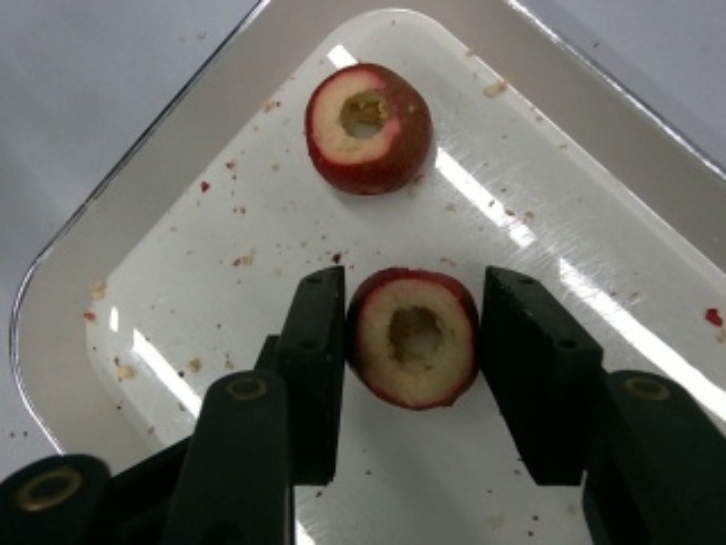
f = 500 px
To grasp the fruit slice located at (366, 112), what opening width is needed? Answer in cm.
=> In reality, the fruit slice located at (366, 112) is 2.8 centimeters wide.
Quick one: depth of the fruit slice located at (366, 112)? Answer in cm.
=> The camera is separated from the fruit slice located at (366, 112) by 11.1 centimeters.
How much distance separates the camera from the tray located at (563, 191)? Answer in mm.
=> From where the picture was taken, the tray located at (563, 191) is about 114 millimeters away.
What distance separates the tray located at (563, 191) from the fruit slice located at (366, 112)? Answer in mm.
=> Between the tray located at (563, 191) and the fruit slice located at (366, 112), the distance is 49 millimeters.
